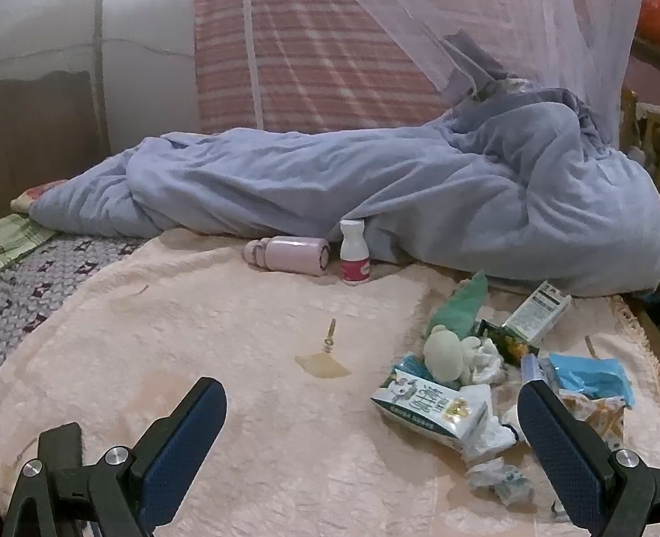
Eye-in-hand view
Give the depth of the surface at <446, 317> relative to the camera. Measure in centimetres.
Answer: 41.6 centimeters
Of the two, the surface at <606, 341> and the surface at <168, 279>, which one is farther back?
Answer: the surface at <168, 279>
Find the depth of the surface at <347, 524>. Measure in centimetres.
Answer: 25.3 centimeters
